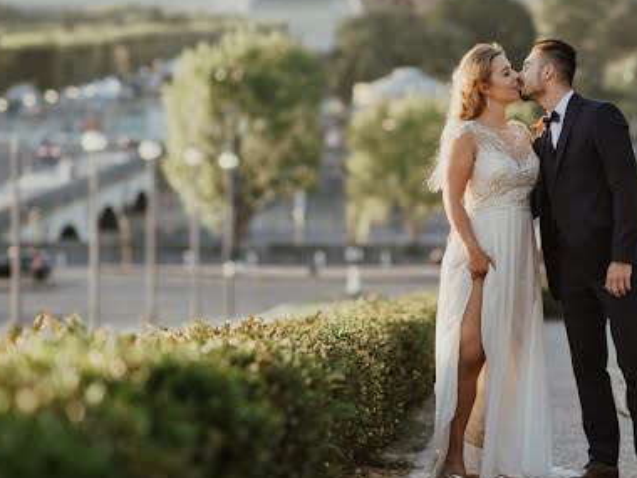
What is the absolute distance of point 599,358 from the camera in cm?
989

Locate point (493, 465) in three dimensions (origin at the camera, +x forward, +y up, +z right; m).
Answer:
(9.92, -0.99, 0.76)

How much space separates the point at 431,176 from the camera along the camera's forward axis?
10.5 metres

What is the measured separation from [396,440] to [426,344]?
285 cm

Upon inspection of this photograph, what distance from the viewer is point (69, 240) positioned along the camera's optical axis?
2834 inches

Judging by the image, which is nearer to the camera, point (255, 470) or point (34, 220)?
point (255, 470)

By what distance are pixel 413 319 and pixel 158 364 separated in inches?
330

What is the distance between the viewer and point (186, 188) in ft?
212

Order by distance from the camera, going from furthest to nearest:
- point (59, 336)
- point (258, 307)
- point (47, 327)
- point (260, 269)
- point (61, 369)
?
1. point (260, 269)
2. point (258, 307)
3. point (47, 327)
4. point (59, 336)
5. point (61, 369)

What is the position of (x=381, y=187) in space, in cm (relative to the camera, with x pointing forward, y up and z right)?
(7470, 170, 206)

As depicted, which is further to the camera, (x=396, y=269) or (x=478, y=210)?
(x=396, y=269)

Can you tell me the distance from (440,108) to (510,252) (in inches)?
2569

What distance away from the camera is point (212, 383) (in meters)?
6.04

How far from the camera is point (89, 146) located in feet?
115

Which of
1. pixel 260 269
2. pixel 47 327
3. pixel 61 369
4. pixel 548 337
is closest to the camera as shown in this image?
pixel 61 369

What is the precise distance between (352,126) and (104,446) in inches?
2807

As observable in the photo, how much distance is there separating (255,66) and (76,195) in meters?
9.41

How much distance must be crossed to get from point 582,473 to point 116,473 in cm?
576

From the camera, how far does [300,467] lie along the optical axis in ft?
23.7

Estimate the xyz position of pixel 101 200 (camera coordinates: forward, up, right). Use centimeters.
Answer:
(7655, 129, -722)

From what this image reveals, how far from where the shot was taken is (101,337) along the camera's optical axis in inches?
272

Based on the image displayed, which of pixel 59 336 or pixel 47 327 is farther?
pixel 47 327

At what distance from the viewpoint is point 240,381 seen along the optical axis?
6.44 m
